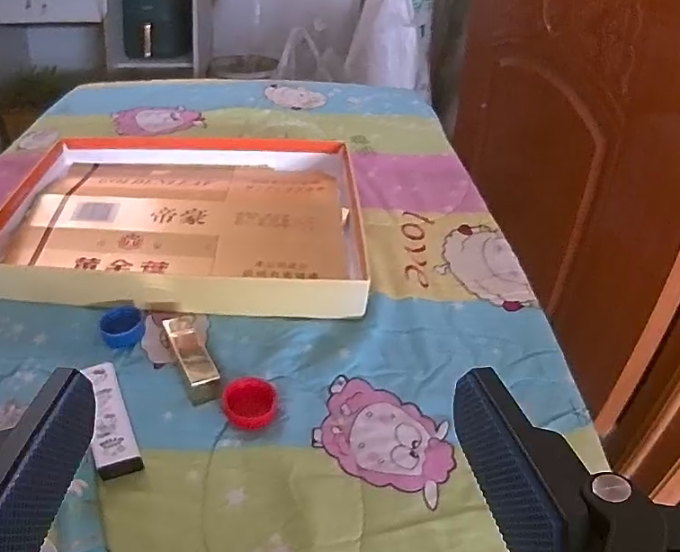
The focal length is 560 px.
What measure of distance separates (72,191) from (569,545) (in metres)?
0.517

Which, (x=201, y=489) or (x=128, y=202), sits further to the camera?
(x=128, y=202)

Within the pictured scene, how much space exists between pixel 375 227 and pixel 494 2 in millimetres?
810

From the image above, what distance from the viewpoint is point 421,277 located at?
1.414 ft

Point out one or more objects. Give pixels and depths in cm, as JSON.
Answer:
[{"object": "blue cap", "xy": [120, 327], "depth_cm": 35.1}, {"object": "red cap", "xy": [249, 403], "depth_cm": 31.1}, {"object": "light-blue lighter", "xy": [84, 527], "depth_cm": 22.9}, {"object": "shallow cardboard tray", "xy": [162, 298], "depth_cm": 36.5}, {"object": "gold lighter", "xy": [191, 354], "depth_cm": 32.3}, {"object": "striped cartoon cloth", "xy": [469, 320], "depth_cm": 39.6}]

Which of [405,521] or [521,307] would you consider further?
[521,307]

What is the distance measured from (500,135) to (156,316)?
0.890 m

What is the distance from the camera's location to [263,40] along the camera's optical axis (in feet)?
7.164

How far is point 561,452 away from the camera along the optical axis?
0.085 m

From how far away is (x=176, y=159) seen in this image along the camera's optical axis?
21.32 inches

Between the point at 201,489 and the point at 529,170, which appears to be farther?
the point at 529,170

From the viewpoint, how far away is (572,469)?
3.20 inches

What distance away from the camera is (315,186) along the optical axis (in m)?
0.521

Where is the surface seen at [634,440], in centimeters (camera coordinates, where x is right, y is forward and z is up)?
(42.2, 68.8, -24.0)

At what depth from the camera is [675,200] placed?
564mm

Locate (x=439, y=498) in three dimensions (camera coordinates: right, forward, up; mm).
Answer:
(54, 276, -118)

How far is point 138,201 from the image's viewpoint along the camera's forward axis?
0.467 meters

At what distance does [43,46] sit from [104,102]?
163.7 cm
